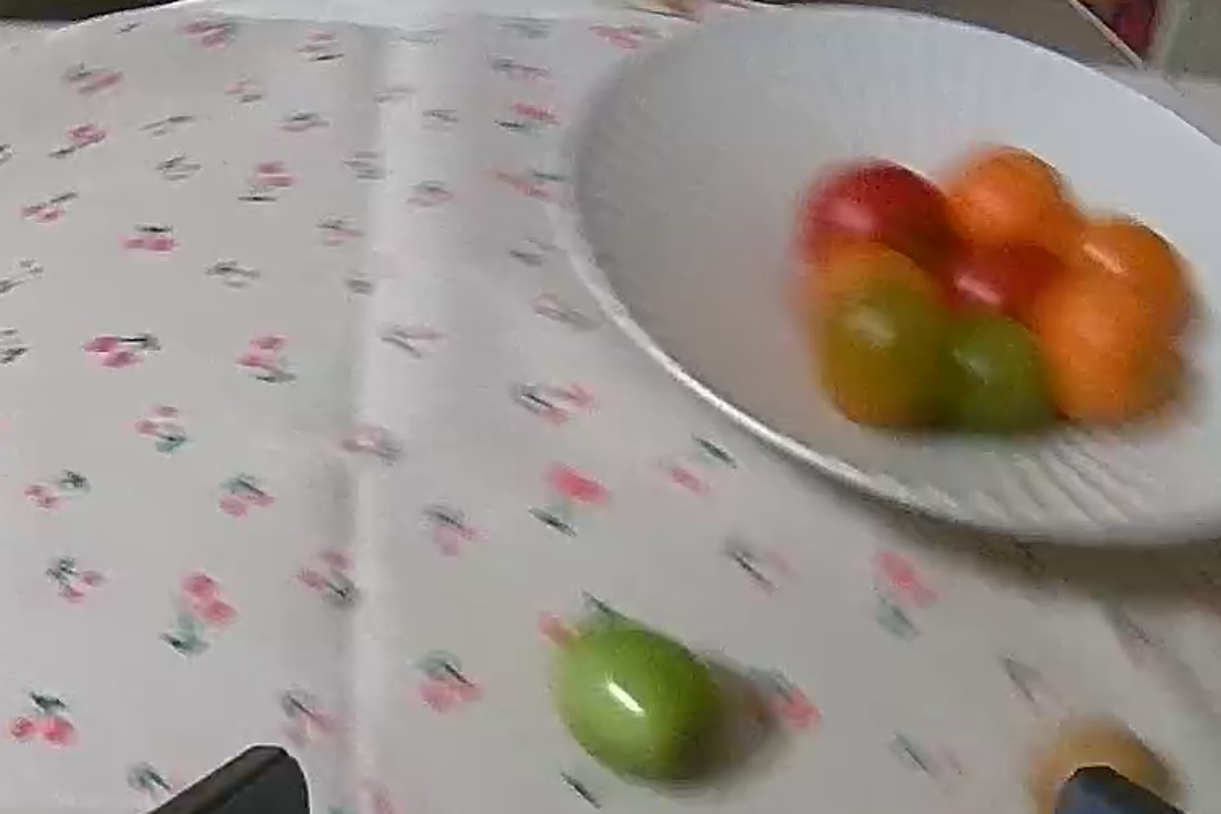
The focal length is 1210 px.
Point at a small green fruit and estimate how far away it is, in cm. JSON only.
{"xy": [637, 700], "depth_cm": 21.5}
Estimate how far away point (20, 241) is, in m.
0.311
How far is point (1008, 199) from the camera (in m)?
0.302
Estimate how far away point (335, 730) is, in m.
0.226
